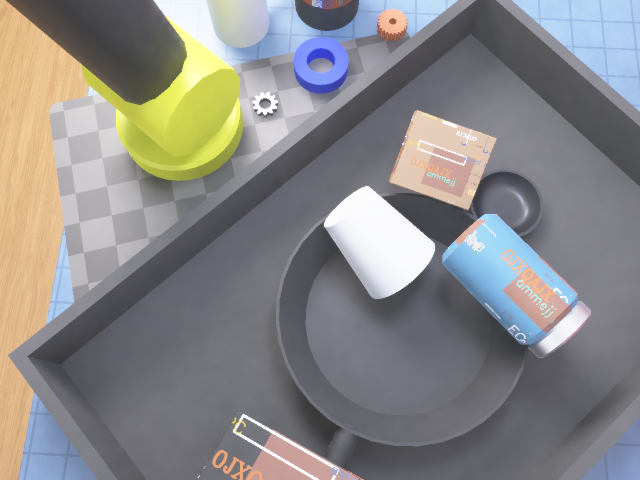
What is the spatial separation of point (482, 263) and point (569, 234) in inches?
6.76

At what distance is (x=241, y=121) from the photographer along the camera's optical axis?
0.668 metres

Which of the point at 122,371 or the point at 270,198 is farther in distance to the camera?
the point at 270,198

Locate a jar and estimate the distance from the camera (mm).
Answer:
(516, 285), 519 mm

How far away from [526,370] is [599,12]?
436mm

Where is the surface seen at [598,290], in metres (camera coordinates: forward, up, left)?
(0.628, -0.052, -0.285)

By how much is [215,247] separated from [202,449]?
0.200m

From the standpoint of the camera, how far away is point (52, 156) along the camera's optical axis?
1.354 m

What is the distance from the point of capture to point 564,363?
1.992ft

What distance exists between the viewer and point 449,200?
1.922 ft

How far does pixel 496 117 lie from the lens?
26.99 inches

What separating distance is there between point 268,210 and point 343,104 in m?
0.137

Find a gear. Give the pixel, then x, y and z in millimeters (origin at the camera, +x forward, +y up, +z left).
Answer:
[269,109], at (683, 145, 56)

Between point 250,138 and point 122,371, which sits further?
point 250,138

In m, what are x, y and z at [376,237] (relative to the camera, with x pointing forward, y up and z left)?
(0.551, 0.002, -0.051)

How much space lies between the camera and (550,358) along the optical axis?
1.997 feet

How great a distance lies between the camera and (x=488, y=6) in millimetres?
661

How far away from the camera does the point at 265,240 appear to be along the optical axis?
64.4cm
